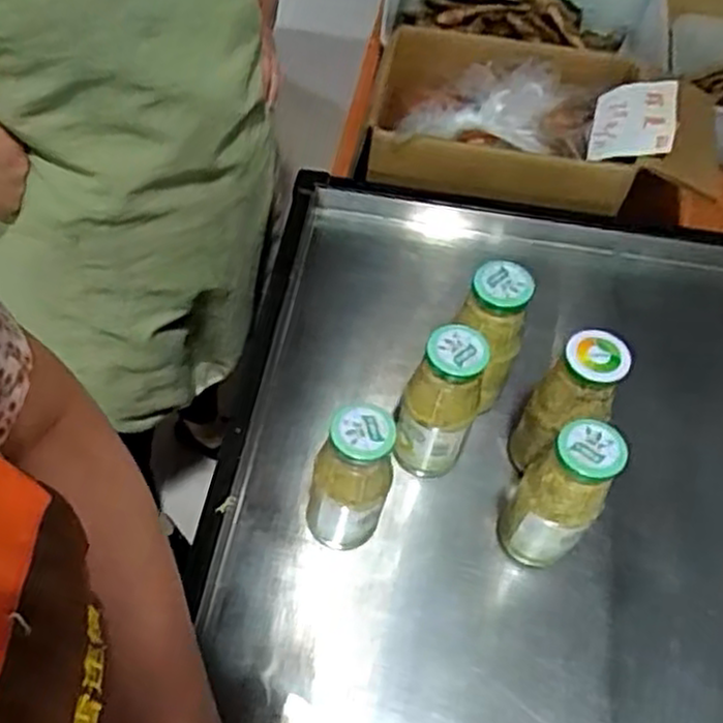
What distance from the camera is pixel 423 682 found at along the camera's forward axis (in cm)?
65.2

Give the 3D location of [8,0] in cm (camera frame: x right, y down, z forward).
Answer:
(-25.0, -25.3, 55.5)

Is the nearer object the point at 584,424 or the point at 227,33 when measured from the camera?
the point at 584,424

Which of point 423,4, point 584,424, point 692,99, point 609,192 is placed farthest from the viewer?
point 423,4

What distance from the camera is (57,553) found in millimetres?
207

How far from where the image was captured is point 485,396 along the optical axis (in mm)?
758

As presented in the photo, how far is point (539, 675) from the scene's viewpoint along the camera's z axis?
25.96 inches

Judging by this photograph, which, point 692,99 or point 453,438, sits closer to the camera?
point 453,438

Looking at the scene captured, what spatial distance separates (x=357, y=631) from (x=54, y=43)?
0.53 m

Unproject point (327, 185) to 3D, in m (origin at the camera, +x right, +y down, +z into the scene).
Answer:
(-0.041, -0.196, 0.909)

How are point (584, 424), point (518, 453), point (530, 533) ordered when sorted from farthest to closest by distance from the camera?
1. point (518, 453)
2. point (530, 533)
3. point (584, 424)

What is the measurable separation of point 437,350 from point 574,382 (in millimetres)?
114

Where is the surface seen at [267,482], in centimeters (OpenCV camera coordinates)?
(-9.3, 12.0, 75.5)

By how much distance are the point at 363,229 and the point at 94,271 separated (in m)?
0.33

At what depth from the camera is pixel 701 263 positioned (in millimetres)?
918

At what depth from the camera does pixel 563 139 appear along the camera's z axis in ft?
3.23

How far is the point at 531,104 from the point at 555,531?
1.812ft

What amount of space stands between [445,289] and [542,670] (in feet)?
1.36

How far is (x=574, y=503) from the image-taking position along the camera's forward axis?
605mm

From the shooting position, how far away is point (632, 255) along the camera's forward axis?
90.8 cm

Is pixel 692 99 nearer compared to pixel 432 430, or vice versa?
pixel 432 430

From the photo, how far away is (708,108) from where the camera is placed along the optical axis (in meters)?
1.10

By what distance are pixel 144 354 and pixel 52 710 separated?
69.5cm
